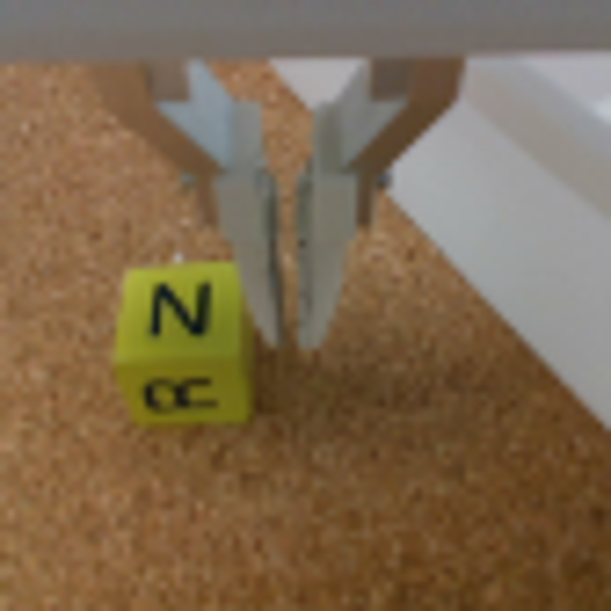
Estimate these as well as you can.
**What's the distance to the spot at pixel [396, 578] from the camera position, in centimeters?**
Estimated at 20 cm.

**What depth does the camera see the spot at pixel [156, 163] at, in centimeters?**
Roughly 31 cm from the viewpoint.

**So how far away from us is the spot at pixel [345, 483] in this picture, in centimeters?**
22 cm.

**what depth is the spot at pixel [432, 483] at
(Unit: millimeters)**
Depth: 214 mm.

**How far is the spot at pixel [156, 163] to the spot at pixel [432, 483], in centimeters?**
approx 17 cm

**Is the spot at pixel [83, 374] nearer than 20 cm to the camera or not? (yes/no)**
No.

